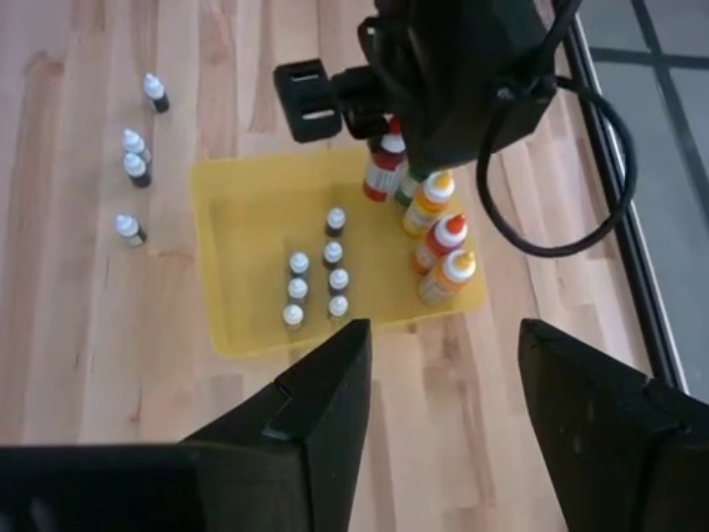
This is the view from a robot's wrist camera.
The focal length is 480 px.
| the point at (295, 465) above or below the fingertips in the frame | below |
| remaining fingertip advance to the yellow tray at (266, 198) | 41.4 cm |
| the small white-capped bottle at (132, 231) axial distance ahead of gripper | 33.4 cm |
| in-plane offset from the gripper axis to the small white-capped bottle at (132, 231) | left 27.0 cm, down 7.4 cm |
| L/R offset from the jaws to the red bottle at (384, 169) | left 3.2 cm |
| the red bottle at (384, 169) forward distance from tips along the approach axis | 33.7 cm |
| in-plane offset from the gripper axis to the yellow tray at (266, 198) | left 16.4 cm, down 6.1 cm |
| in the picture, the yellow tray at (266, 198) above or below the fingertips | above |
